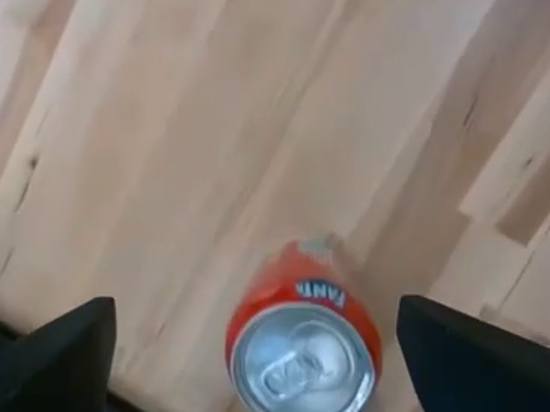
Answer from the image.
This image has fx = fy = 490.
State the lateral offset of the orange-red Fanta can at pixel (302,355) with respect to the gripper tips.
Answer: Right: 0.022 meters
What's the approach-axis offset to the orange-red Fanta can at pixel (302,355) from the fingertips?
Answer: 0.063 meters
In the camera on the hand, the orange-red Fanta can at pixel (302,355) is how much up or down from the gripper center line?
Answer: Down: 0.051 meters
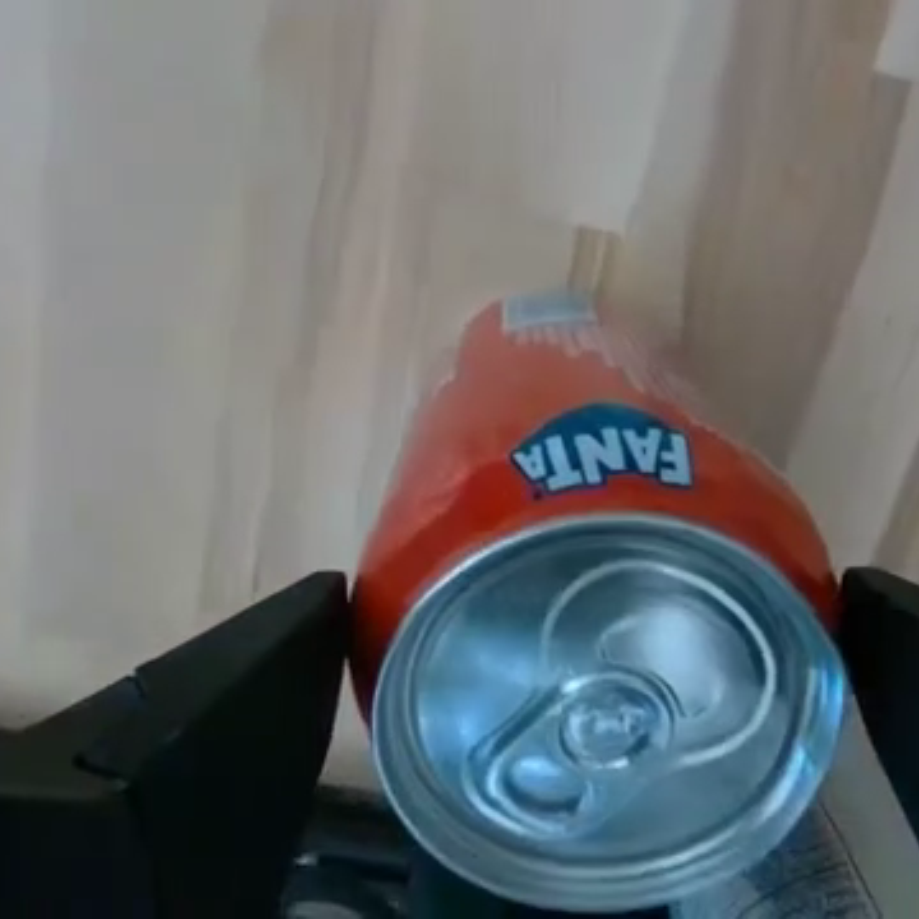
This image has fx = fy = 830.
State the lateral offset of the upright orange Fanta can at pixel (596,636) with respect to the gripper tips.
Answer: Left: 0.002 meters
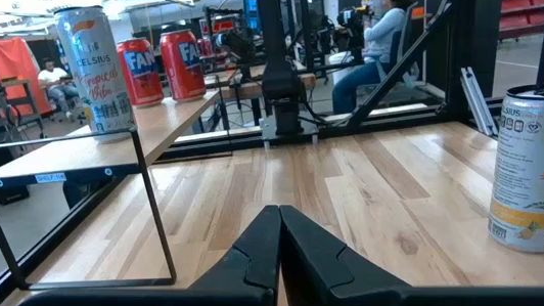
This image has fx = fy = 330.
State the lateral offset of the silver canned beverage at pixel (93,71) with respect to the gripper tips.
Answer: Left: 0.209 meters
